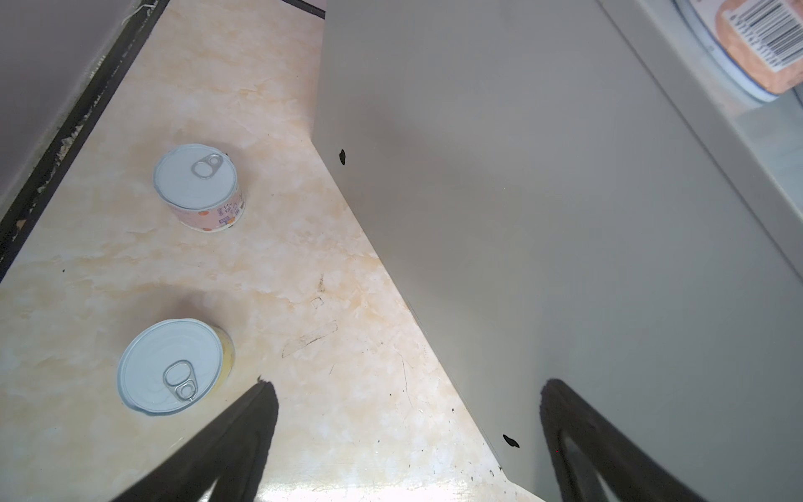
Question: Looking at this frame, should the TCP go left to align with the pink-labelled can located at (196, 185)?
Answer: Yes.

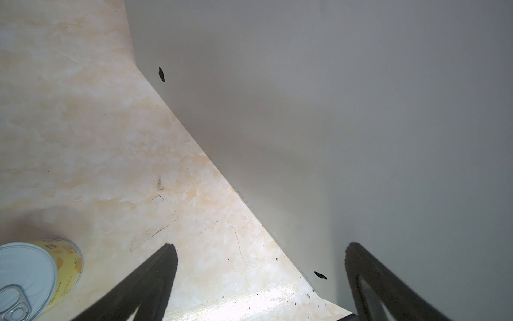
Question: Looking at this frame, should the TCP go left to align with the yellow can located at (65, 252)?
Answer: Yes.

